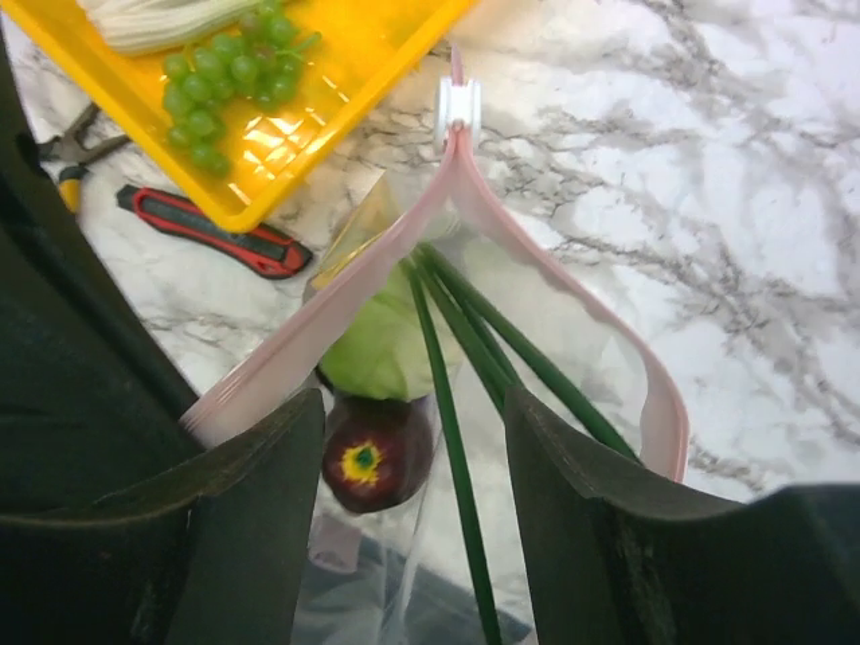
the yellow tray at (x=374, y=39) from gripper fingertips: 36.3 cm.
